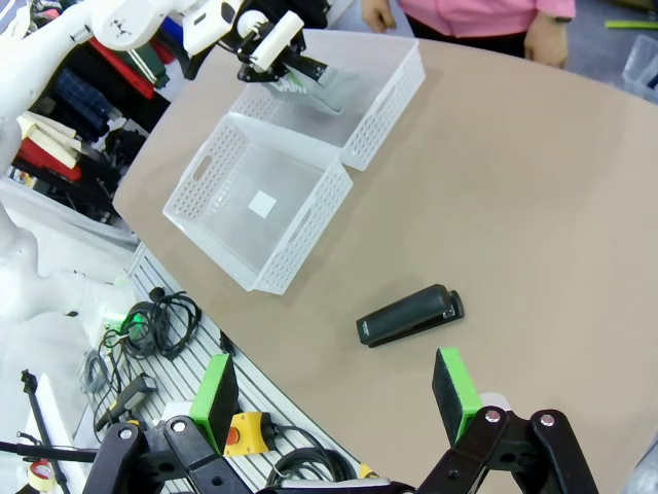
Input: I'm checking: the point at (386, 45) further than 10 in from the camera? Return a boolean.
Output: True
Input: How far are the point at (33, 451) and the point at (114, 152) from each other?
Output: Approx. 128.5 in
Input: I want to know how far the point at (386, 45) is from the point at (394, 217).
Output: Approx. 10.9 in
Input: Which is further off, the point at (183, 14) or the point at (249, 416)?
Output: The point at (249, 416)
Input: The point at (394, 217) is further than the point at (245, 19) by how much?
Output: Approx. 3.9 in
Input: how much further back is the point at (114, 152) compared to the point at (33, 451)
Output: Approx. 101.9 in
